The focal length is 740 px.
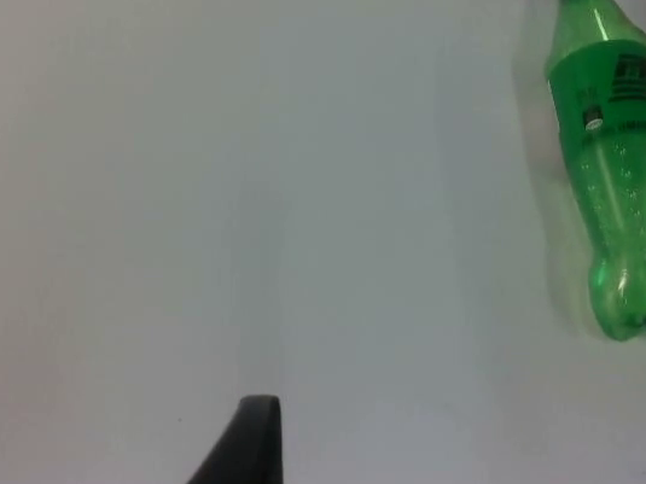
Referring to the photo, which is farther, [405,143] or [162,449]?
[405,143]

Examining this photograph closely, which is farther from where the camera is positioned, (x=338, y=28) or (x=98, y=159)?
(x=338, y=28)

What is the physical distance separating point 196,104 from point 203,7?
0.242 ft

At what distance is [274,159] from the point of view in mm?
443

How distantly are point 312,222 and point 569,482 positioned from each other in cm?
19.3

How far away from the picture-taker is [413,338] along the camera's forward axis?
1.333 ft

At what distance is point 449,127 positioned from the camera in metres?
0.461

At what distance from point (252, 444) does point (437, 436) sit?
30.7 cm

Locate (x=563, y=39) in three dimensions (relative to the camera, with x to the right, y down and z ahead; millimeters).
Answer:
(142, -120, 445)

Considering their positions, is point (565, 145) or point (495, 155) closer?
point (565, 145)

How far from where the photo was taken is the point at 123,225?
419mm

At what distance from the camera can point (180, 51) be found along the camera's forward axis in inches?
18.44

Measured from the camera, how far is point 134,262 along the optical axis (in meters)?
0.411

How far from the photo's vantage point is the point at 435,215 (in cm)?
43.7

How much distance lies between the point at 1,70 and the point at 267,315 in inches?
8.89

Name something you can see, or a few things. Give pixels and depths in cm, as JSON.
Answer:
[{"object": "small bottle", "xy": [618, 157], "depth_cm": 39.9}]

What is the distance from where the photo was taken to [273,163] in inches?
17.41

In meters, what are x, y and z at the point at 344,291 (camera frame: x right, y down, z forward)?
(0.012, 0.028, 0.414)
